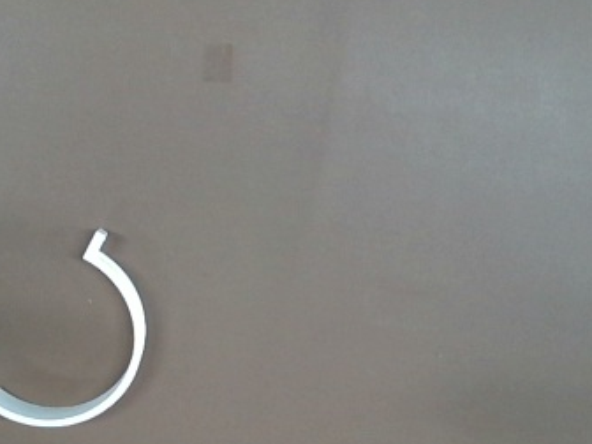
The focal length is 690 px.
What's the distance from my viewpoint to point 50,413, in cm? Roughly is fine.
56 centimetres.
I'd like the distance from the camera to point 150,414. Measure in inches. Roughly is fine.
23 inches.
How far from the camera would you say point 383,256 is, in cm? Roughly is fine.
59 centimetres.
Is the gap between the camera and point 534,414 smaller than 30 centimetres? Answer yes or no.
No.
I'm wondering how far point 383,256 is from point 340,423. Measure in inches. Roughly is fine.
6 inches.
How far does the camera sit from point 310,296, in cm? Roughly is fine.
59 centimetres.
